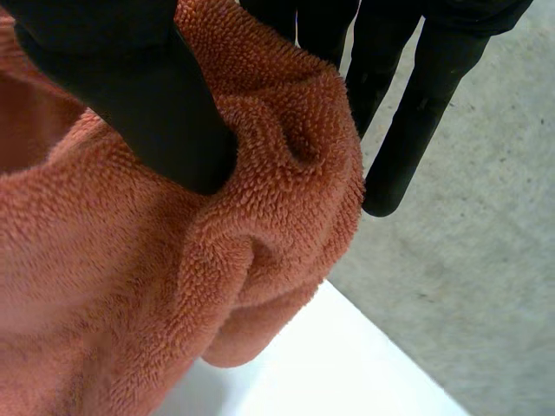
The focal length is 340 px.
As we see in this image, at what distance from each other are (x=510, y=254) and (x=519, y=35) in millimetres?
346

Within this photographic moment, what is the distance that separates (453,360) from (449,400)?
69mm

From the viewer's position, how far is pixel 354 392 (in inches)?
18.08

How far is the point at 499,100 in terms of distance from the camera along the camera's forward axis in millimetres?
544

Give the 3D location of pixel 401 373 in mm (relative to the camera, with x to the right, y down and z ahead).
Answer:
(218, 287, 580)

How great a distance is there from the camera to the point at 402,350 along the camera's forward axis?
0.65 metres

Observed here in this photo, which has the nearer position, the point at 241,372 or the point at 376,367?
the point at 241,372

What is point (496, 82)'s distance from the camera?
0.54 meters

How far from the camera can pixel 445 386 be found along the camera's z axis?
627 mm

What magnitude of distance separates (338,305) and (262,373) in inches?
11.20

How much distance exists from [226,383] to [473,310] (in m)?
0.47

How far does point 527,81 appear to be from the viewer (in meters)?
0.53

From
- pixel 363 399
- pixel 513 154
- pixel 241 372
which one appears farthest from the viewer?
pixel 513 154

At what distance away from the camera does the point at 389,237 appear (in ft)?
2.09

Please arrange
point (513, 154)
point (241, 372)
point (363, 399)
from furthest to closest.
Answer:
point (513, 154), point (363, 399), point (241, 372)

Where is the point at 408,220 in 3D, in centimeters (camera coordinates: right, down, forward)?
(24.3, 2.8, 62.1)

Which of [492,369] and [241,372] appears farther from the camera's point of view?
[492,369]

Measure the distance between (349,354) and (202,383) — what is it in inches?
10.70

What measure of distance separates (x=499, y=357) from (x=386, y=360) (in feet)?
0.65

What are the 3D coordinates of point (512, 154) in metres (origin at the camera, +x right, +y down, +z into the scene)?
(0.384, -0.081, 0.545)

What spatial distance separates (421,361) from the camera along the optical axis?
63.9cm

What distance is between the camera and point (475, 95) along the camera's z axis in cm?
55.7

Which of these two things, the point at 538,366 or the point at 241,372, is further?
the point at 538,366
